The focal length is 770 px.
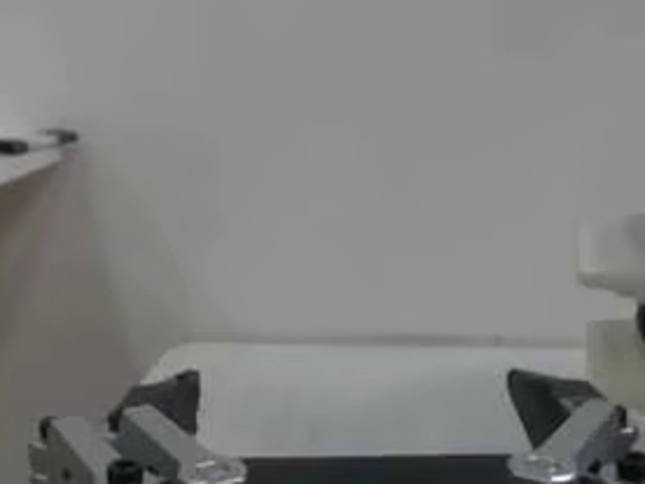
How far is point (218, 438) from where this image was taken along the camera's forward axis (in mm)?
615

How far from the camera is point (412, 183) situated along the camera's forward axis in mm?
713

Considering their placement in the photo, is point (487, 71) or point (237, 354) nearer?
point (487, 71)

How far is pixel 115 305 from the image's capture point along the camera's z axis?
2.701 feet

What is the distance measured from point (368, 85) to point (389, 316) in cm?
22.6

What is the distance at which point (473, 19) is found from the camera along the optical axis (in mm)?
656

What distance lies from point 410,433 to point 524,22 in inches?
13.93

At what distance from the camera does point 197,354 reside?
2.497 feet

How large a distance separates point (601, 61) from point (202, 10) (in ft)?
1.182

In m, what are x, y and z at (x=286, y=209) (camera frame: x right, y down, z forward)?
(-0.036, -0.032, 0.748)

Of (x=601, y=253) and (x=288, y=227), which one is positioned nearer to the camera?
(x=601, y=253)

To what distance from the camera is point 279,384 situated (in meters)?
0.692

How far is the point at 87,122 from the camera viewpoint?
0.767m

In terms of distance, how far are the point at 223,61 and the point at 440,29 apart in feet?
0.671

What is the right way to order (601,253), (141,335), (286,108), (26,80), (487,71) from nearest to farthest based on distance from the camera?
(601,253)
(487,71)
(286,108)
(26,80)
(141,335)

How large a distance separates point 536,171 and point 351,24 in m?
0.211

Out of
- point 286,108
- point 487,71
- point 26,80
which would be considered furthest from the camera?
point 26,80

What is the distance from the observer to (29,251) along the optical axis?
0.827 metres

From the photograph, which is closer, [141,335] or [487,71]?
[487,71]

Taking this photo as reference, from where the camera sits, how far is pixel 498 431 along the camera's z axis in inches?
23.54

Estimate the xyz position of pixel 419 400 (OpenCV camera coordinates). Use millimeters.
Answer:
(80, 132, 648)

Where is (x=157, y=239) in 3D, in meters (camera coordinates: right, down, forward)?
(-0.170, -0.003, 0.789)

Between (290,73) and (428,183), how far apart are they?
0.535 feet
